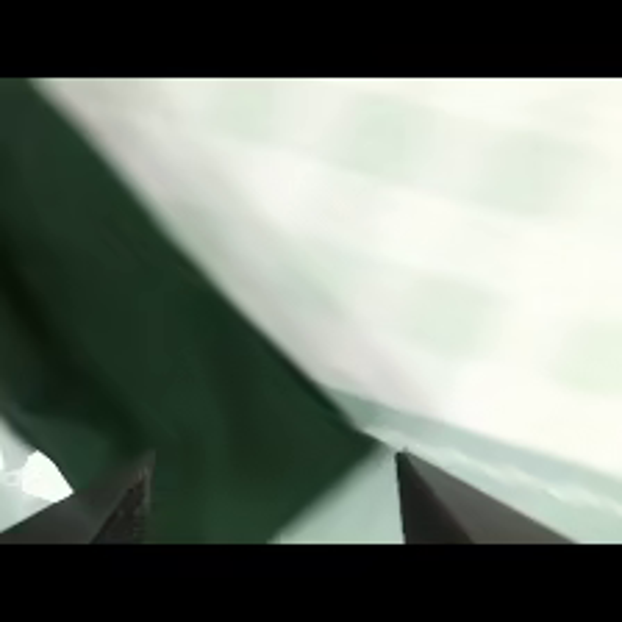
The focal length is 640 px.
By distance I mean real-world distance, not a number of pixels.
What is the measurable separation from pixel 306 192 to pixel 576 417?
0.603ft

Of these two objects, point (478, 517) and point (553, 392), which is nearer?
point (478, 517)

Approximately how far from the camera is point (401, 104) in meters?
0.314

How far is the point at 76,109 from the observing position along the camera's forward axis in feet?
1.215

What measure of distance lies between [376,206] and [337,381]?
0.102m

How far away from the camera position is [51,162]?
1.254ft

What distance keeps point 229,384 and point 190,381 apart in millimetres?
26

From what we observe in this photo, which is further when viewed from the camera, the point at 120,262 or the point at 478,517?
the point at 120,262

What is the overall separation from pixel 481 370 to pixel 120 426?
9.02 inches

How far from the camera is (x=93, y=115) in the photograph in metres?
0.369

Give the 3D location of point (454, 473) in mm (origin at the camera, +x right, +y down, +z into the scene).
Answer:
(105, 73, 363)

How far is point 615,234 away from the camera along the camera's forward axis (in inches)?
11.81

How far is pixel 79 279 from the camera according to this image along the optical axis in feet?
1.311

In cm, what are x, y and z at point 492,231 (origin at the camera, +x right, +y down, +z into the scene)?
(11.1, -5.7, 31.6)

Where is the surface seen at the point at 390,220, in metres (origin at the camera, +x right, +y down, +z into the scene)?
(0.062, -0.065, 0.331)

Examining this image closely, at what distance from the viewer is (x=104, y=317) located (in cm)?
40.2

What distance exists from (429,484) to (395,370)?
0.624ft

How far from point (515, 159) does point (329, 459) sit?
19.5cm

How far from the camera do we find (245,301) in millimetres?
372

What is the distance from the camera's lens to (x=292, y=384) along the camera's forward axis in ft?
1.239

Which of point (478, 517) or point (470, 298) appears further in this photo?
point (470, 298)
